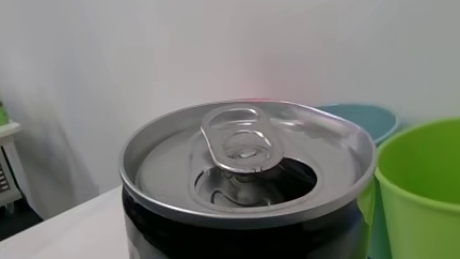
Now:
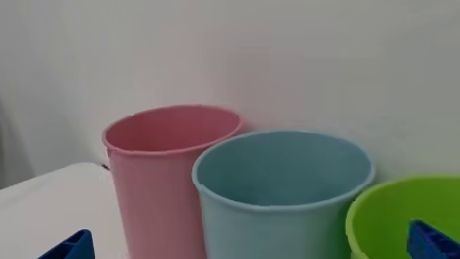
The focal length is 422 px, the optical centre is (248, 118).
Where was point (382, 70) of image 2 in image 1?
[396, 35]
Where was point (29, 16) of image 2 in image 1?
[81, 53]
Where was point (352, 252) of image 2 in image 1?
[380, 184]
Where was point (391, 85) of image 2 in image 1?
[406, 47]
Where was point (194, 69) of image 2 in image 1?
[231, 70]
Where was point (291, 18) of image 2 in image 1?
[309, 6]
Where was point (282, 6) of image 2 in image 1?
out of view
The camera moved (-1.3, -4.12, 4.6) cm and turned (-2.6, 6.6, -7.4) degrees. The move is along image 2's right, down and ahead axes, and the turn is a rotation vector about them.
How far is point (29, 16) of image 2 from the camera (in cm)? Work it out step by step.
Match in image 1: (81, 53)
Lens distortion: small
Without the rotation = (81, 53) rotated by (2.6, -6.6, 7.4) degrees = (32, 4)
Parallax in y = 4 - 16 = -12 px
Pixels from centre = 4 - 118 = -114 px
Depth = (focal length * move down - pixels from centre * move ahead) / parallax = (422 * (-4.12) - (-114) * 4.6) / (-12) = (-1738.64 - (-524.4)) / (-12) = -1214.24 / (-12) = 101.2 cm
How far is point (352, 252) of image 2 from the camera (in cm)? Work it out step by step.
Match in image 1: (380, 184)
Lens distortion: small
Without the rotation = (380, 184) rotated by (2.6, -6.6, 7.4) degrees = (320, 176)
Parallax in y = 176 - 252 = -76 px
Pixels from centre = 176 - 118 = 58 px
Depth = (focal length * move down - pixels from centre * move ahead) / parallax = (422 * (-4.12) - 58 * 4.6) / (-76) = (-1738.64 - 266.8) / (-76) = -2005.44 / (-76) = 26.4 cm
